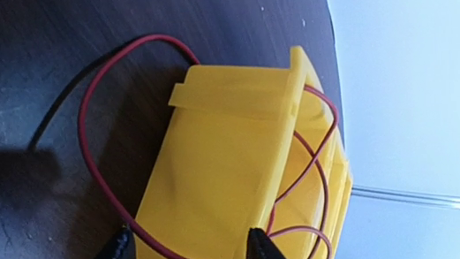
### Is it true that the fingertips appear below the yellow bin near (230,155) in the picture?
yes

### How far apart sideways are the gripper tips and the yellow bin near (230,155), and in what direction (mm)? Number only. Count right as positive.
19

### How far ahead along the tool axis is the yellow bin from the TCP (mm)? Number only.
52

